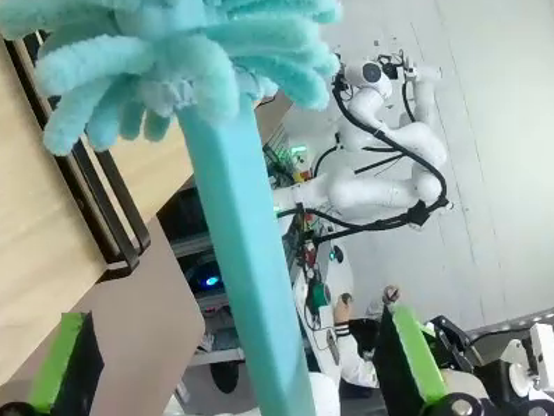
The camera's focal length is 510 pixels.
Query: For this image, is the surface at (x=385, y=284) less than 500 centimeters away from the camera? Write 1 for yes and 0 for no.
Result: 1
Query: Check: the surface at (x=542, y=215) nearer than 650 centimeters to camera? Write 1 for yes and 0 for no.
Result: 1
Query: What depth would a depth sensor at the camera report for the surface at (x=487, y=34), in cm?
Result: 289 centimeters.
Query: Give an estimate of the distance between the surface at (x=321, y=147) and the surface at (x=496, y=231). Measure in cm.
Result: 162 centimeters.
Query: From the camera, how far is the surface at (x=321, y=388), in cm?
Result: 92 centimeters.
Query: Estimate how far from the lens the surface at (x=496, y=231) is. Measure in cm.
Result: 343 centimeters.
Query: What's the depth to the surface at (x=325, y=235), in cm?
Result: 249 centimeters.
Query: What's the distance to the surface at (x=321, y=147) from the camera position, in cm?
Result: 266 centimeters.
